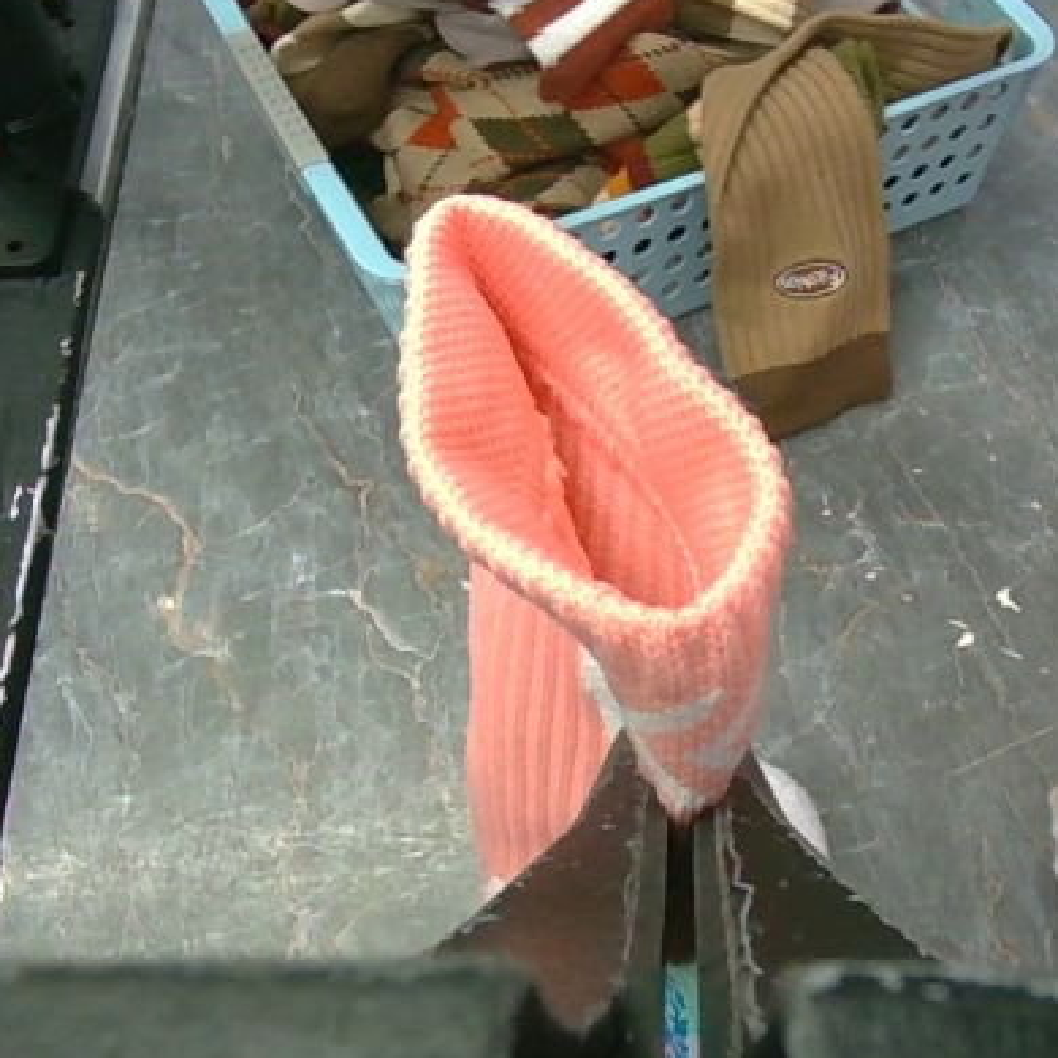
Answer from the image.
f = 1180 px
**wondering how long the pink sock at pixel [598, 476] is
No need to be exact.**
About 0.06 metres.

**Tell me the width of the pink sock at pixel [598, 476] in the real world. No need to be exact.**
About 0.03 metres.

**which is nearer, the pink sock at pixel [598, 476] or the brown sock at pixel [788, 123]**
The pink sock.

